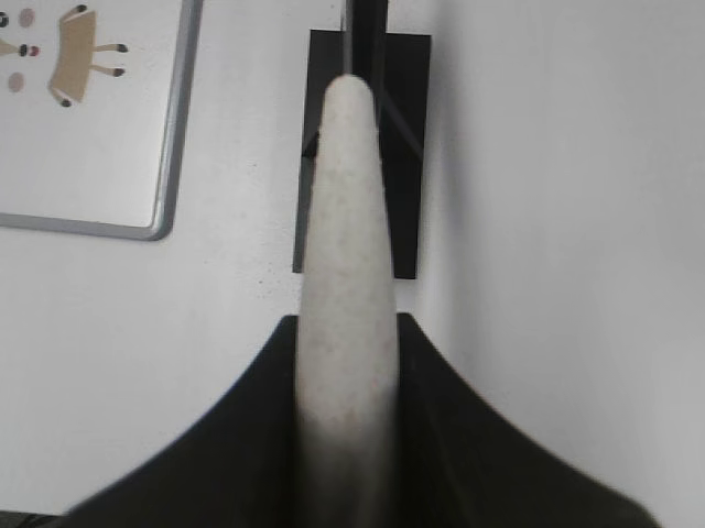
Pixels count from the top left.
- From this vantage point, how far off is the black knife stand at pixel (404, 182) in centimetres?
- around 34.4 cm
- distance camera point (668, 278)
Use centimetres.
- around 34.3 cm
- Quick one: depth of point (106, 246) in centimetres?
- around 35.3 cm
